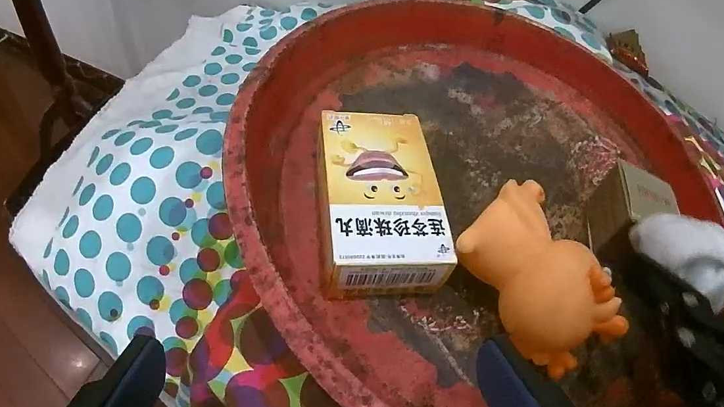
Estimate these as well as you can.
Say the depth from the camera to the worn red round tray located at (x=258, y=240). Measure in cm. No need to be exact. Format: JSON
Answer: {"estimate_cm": 15}
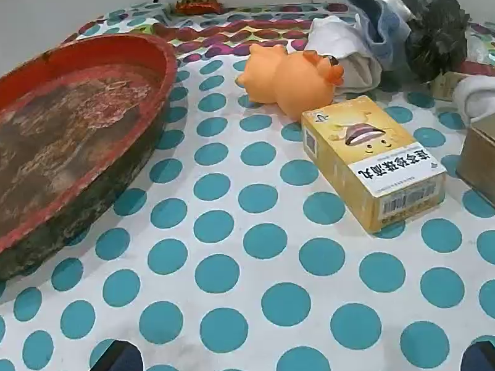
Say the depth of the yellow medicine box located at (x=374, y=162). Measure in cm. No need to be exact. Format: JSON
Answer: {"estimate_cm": 21}
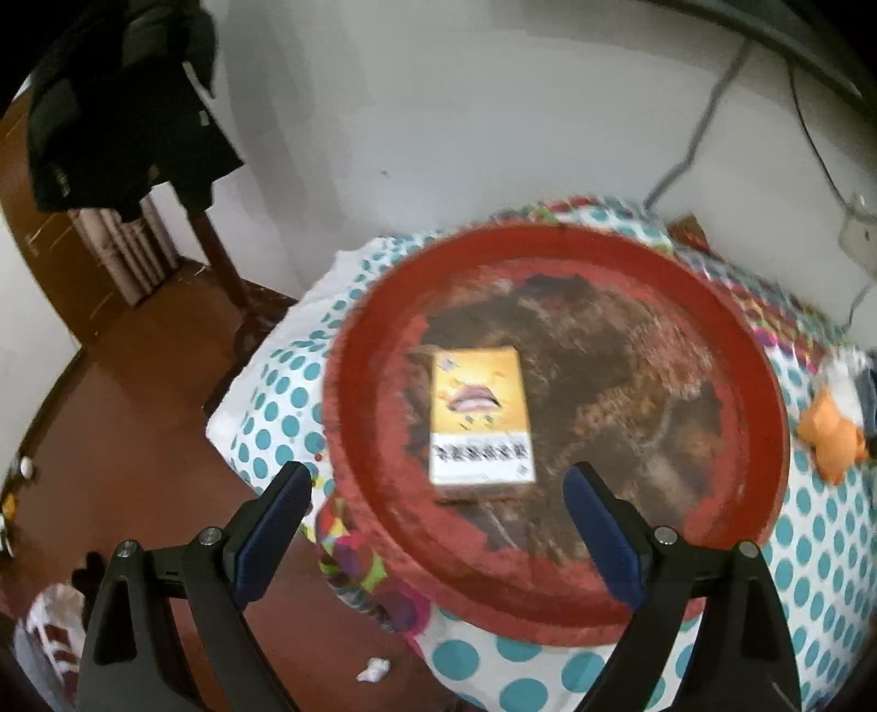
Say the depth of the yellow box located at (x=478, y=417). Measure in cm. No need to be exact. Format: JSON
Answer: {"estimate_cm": 18}
